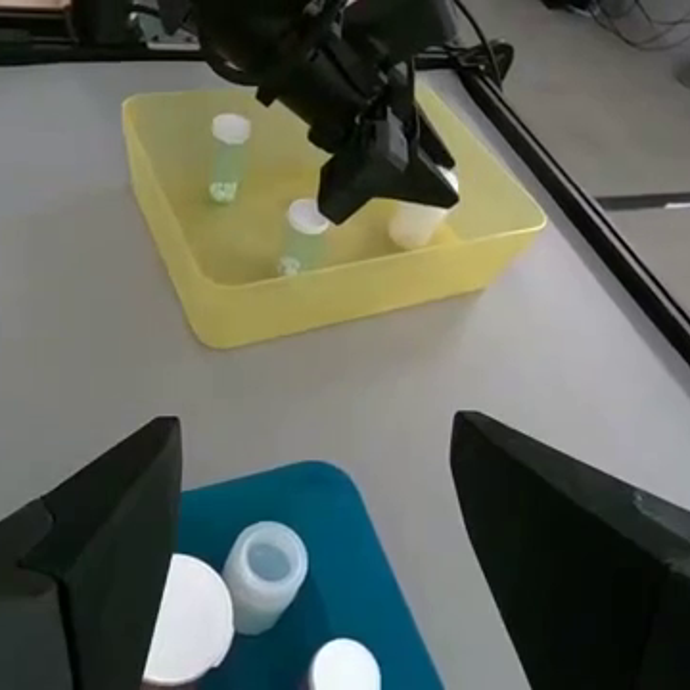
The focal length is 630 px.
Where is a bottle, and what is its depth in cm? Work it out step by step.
Location: (229, 127)
Edge pixels: (228, 202), (231, 114)
Size in pixels = sqrt((231 - 228)^2 + (202 - 114)^2) = 88 px
True size: about 6.5 cm
Distance = focal length * true size / size in pixels = 630 * 6.5 / 88 = 46.5 cm
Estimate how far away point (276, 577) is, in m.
0.25
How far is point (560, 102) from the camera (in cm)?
244.9
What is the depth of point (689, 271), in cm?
191.4
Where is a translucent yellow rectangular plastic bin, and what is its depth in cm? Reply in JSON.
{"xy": [250, 305], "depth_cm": 35.8}
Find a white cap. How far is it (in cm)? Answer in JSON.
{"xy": [190, 643], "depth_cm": 22.1}
